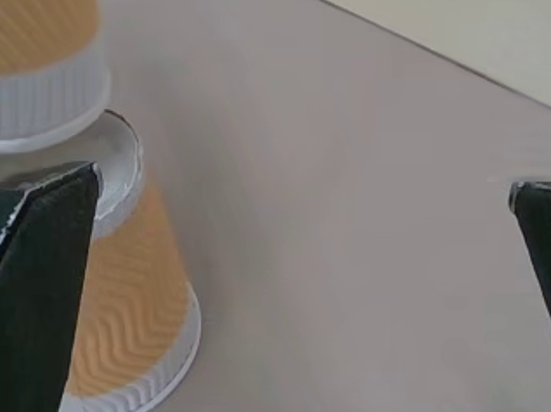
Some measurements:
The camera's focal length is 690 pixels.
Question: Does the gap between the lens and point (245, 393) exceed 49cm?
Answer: no

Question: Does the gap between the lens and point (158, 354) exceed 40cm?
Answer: no

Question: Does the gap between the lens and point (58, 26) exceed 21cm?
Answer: no

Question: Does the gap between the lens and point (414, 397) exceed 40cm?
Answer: no

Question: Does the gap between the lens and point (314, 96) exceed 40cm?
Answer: no

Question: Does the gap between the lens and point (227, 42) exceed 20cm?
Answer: yes

